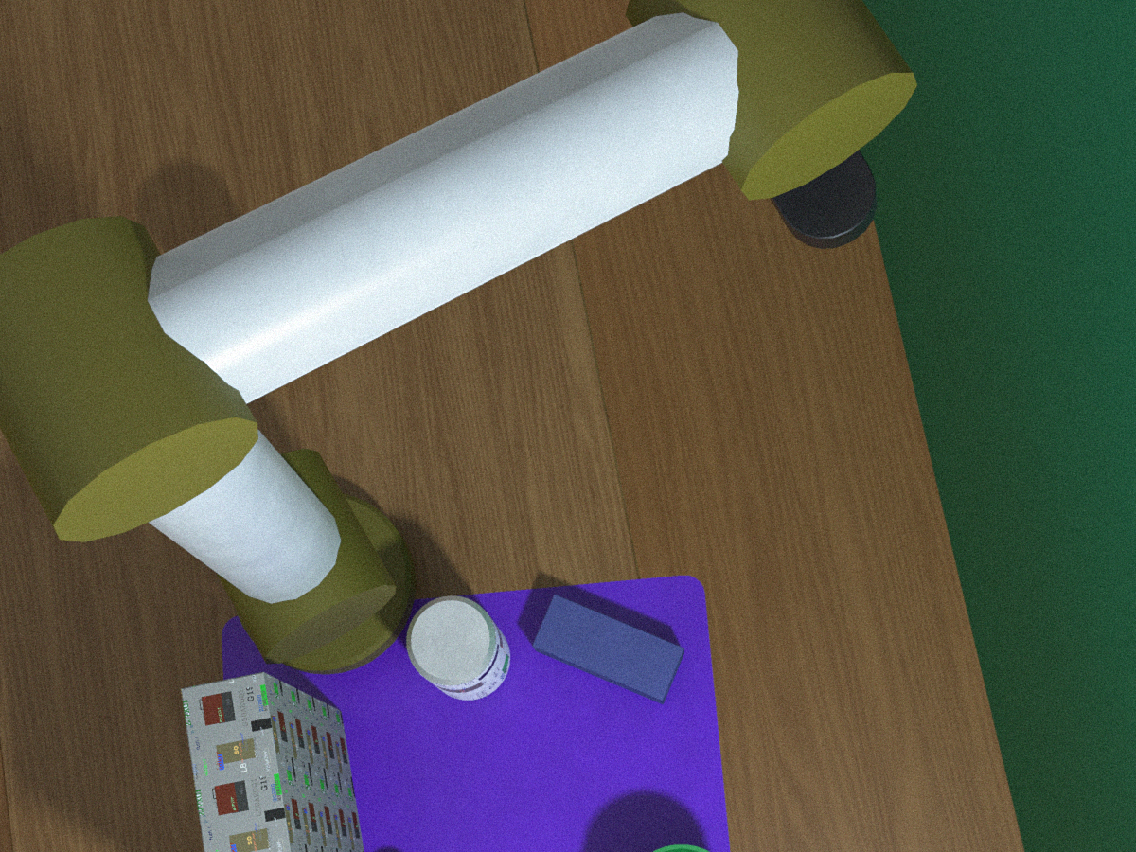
Prompt: Say which is more distant from the camera: pixel (758, 350) or the can at (458, 647).
Response: Pixel (758, 350)

Prompt: What's the spatial distance between the can at (458, 647) and the block at (609, 648)?
Response: 0.14 m

Prompt: need distance pixel (914, 245) to pixel (758, 350)
Response: 0.28 m

Prompt: What is the depth value of the block at (609, 648)?
Response: 1.51 m

Prompt: Give me the direct distance from pixel (885, 488) to pixel (771, 517).
Response: 0.14 m

